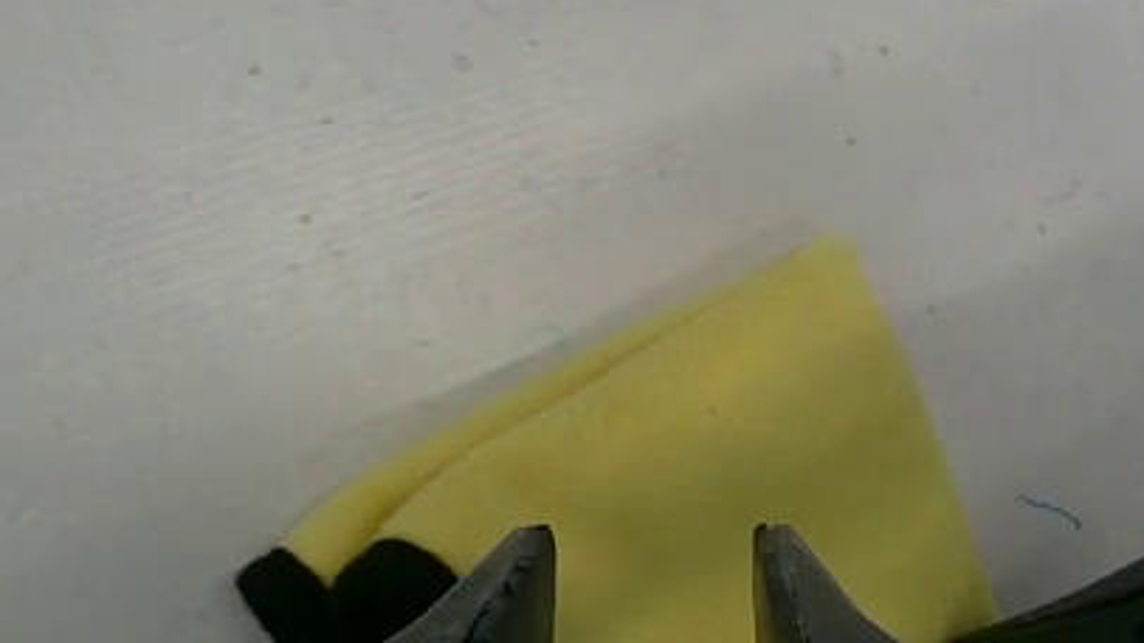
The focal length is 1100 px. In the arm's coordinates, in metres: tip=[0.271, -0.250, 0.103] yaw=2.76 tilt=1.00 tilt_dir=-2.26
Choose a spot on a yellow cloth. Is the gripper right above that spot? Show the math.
Yellow cloth: pixel (765, 404)
Where the gripper would land: (496, 511)
Error right in the image ≈ 0.062 m
Error up in the image ≈ 0.023 m
Image right, in the arm's axes = (cos(yaw), sin(yaw)) = (cos(2.76), sin(2.76)) = (-0.928, 0.372)
Image up, in the arm's axes = (-sin(yaw), cos(yaw)) = (-0.372, -0.928)
Move = error right · image right + error up · image up = 0.062 · (-0.928, 0.372) + 0.023 · (-0.372, -0.928) = (-0.066, 0.002) m
Goal = tip + move = (0.271, -0.250) + (-0.066, 0.002) = (0.205, -0.248) m
Distance to move = √((-0.066)² + 0.002²) = 0.066 m
Lined up (within 0.02 m)? 0.066 ≥ 0.02, so no
